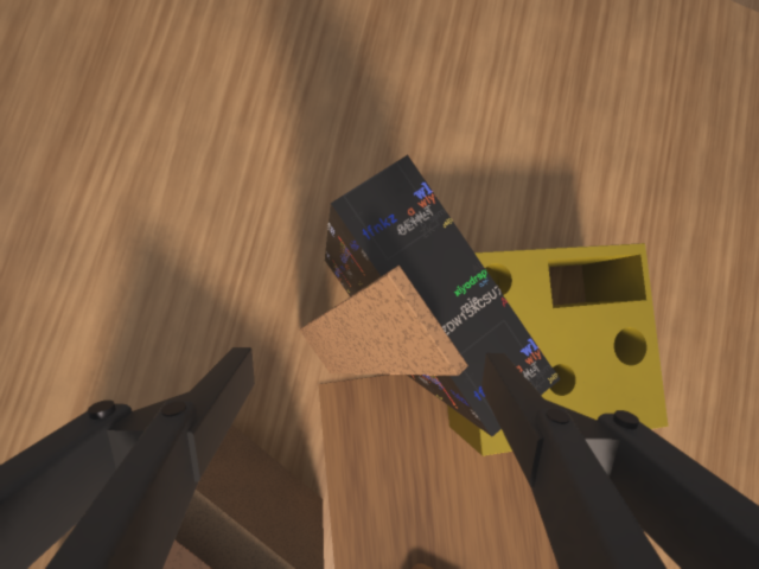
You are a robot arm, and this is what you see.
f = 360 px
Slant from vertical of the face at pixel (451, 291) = 90 deg
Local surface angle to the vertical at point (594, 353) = 90 deg
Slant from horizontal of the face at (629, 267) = 90 deg
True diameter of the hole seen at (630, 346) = 0.032 m
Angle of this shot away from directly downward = 10 deg
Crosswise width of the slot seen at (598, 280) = 0.040 m
